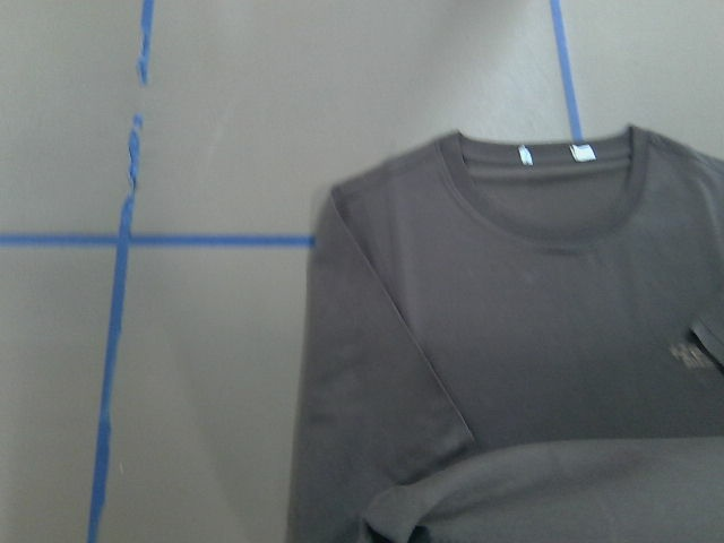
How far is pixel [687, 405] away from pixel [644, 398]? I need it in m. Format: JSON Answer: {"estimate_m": 0.037}
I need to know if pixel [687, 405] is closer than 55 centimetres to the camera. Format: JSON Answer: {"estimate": true}
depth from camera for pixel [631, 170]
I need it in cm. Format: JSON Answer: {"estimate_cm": 48.4}
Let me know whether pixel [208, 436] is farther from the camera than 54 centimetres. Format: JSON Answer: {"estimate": false}
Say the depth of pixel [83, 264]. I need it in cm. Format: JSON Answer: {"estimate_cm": 42.5}
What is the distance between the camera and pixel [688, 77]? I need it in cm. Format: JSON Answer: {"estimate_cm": 51.8}
